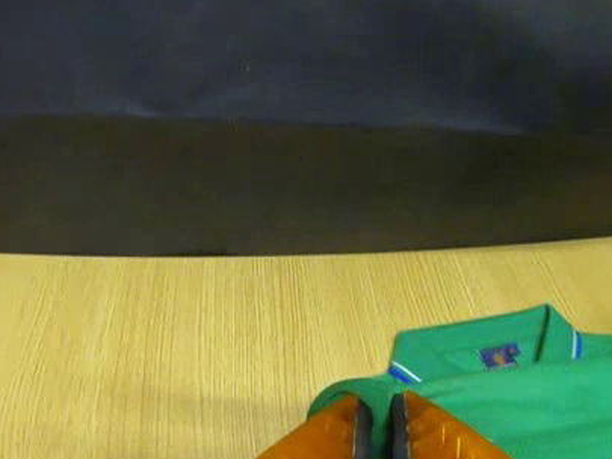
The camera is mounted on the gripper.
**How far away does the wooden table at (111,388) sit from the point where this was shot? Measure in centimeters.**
34.3

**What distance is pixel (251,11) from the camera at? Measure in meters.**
0.249

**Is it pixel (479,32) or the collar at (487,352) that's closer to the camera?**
pixel (479,32)

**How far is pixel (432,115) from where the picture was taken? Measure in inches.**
12.4

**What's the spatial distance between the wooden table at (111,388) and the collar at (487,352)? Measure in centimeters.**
30.6

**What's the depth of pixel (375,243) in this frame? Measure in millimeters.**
424

